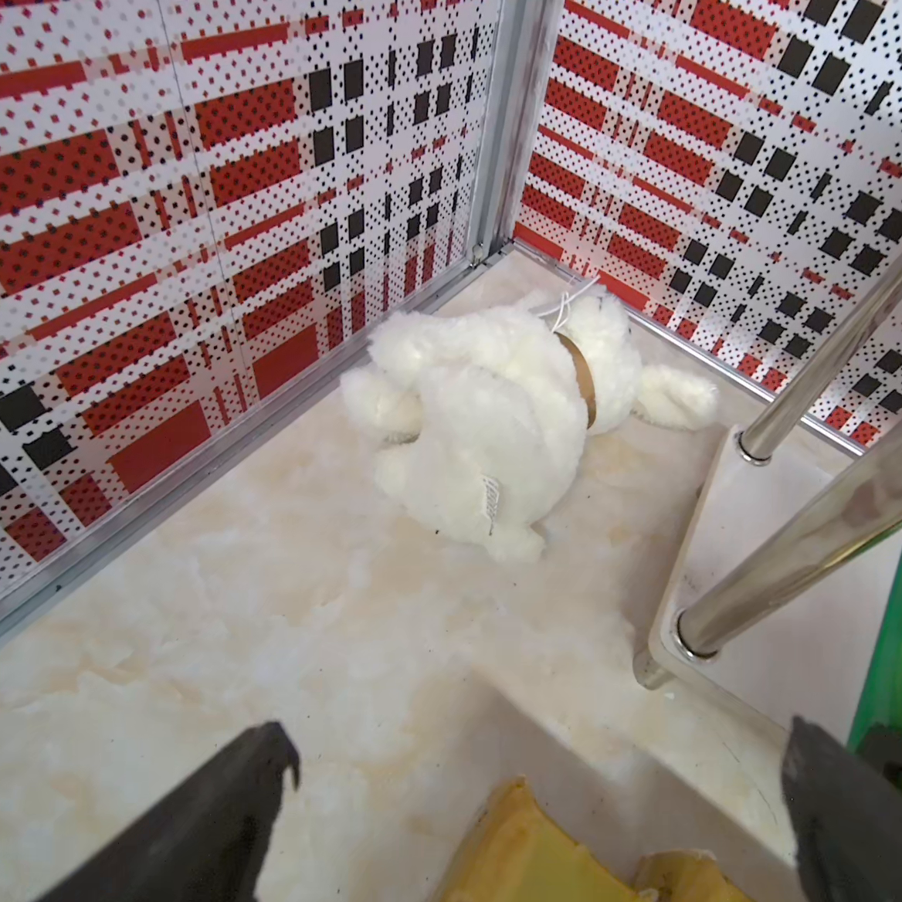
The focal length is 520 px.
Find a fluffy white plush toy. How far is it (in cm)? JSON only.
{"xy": [486, 394], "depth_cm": 29.2}
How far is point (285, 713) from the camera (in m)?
0.28
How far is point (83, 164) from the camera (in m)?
0.24
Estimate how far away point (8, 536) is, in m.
0.31
